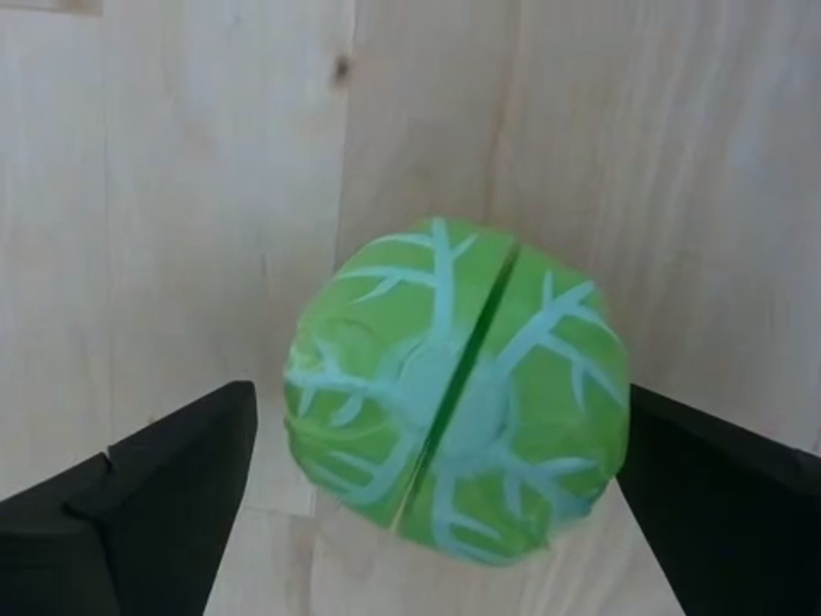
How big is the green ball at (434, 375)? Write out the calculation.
Physical size ~ 4.6 cm
Opposite edges: (305, 310), (618, 467)
Size in the image = sqrt((618 - 305)**2 + (467 - 310)**2) = 350 px
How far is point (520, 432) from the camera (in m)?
0.065
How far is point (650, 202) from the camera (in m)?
0.091
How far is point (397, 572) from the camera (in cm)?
11.3
